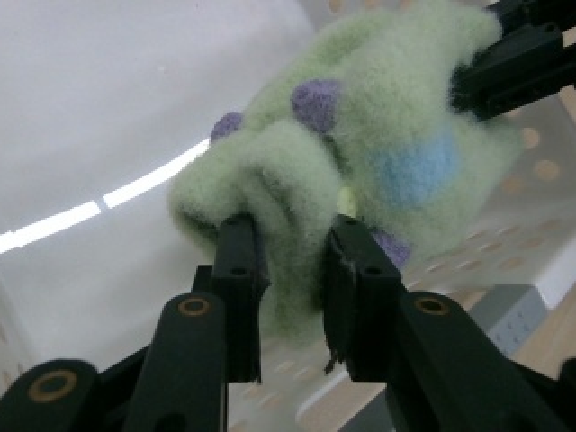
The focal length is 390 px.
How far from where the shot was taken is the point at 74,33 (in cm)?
16.5

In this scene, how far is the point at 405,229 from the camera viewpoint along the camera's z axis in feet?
0.341

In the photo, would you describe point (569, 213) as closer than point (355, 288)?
No

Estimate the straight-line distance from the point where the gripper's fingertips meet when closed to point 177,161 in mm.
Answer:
84

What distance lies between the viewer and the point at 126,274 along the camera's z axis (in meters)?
0.152

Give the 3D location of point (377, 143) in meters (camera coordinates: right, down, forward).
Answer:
(0.021, -0.018, 0.096)

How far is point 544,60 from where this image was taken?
10.2cm

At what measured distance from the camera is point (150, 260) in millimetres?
157

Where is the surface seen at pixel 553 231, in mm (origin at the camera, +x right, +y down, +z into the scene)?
(99, 6, 153)

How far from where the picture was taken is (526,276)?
13.3 centimetres

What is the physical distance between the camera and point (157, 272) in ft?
0.516

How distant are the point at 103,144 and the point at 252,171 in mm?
99

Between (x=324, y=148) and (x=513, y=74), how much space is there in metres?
0.053

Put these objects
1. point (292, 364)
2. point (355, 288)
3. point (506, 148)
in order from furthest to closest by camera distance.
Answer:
1. point (292, 364)
2. point (506, 148)
3. point (355, 288)

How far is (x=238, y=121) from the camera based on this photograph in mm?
115

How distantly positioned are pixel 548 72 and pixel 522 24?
2.7cm

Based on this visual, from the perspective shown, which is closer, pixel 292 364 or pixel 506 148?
pixel 506 148

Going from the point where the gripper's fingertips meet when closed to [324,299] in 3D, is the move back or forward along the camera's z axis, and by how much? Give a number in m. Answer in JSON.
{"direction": "back", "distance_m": 0.018}

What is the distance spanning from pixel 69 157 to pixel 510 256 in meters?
0.175

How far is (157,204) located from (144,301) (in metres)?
0.041

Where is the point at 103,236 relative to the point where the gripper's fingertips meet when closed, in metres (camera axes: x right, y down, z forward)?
(-0.075, 0.001, 0.037)

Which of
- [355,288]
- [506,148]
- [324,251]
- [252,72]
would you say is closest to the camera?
[355,288]

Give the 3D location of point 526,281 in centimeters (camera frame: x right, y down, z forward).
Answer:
(7.5, 2.1, 13.0)

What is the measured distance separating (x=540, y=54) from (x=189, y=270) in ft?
0.450

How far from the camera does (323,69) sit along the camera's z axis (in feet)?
0.352

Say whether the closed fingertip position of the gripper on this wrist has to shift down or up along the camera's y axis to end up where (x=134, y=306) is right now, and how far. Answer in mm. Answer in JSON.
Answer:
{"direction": "down", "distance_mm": 29}

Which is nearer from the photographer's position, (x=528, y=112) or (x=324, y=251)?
(x=324, y=251)
